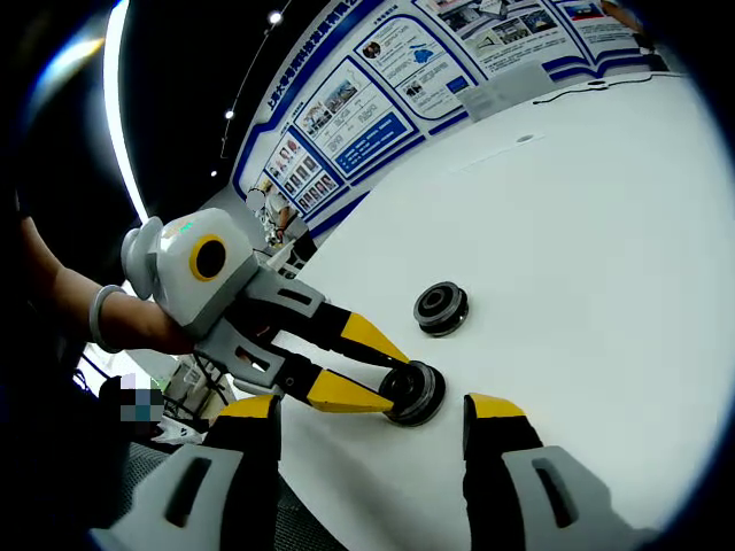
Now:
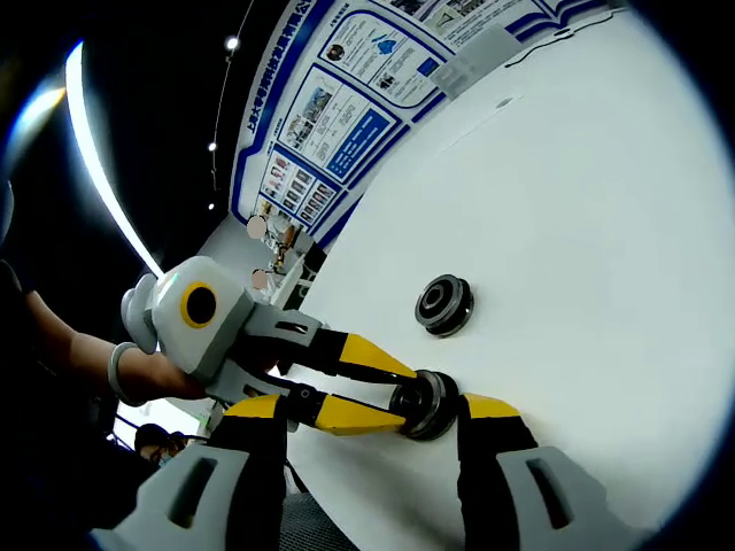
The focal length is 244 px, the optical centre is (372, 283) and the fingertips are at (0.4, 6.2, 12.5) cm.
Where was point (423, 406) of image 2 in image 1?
[413, 394]
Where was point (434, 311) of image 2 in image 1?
[432, 312]
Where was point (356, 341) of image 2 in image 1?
[358, 320]
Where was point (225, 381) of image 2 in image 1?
[217, 340]
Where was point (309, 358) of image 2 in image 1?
[308, 330]
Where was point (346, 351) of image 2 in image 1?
[347, 328]
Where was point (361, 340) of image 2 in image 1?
[363, 320]
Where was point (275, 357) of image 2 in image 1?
[272, 324]
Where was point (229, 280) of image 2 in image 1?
[241, 239]
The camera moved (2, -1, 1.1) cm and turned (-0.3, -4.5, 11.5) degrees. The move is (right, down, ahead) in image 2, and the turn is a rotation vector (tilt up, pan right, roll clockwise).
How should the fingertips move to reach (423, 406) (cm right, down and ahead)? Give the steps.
In image 1: (413, 394)
Lens distortion: large, but it has little effect on this depth
With the camera's turn undone = (413, 394) rotated by (0.3, 4.5, -11.5) degrees = (455, 382)
Shift in x = 455 − 423 = 32 px
Pixels from centre = 455 − 372 = 83 px
Depth = (focal length × move right − pixels from centre × move ahead) ÷ shift = (244 × 2 − 83 × 1.1) ÷ 32 = (488 − 91.3) ÷ 32 = 396.7 ÷ 32 = 12.4 cm
Right of the camera ≈ 2.9 cm
Down from the camera ≈ 7.0 cm
From the fingertips = (right, down, depth) − fingertips = (2.9, 7.0, 12.4) − (0.4, 6.2, 12.5) = (2.5, 0.8, -0.1) cm
If I closed now, would that point be between the fingertips? maybe
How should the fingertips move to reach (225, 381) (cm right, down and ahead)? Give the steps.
In image 1: (217, 340)
Lens distortion: too large to triangulate
Estimated depth ≈ 13.2 cm
Right of the camera ≈ -9.8 cm
Down from the camera ≈ 6.6 cm
From the fingertips = (right, down, depth) − fingertips = (-9.8, 6.6, 13.2) − (0.4, 6.2, 12.5) = (-10.2, 0.4, 0.7) cm
If I closed now, would that point be between the fingertips? no
